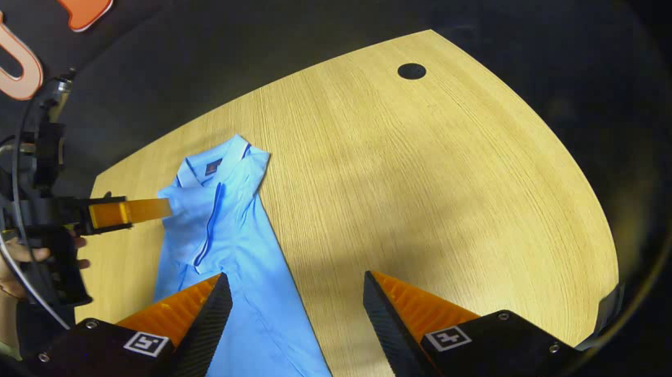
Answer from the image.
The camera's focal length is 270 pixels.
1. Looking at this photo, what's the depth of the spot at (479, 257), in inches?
Roughly 10.4 in.
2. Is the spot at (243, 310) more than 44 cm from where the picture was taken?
Nope
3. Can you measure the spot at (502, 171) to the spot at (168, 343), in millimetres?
The distance is about 385 mm.
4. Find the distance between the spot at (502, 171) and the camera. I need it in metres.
About 0.306 m.
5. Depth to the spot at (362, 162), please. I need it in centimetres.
Close to 37.9 cm.
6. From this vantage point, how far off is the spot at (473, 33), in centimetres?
Maybe 50.9 cm.
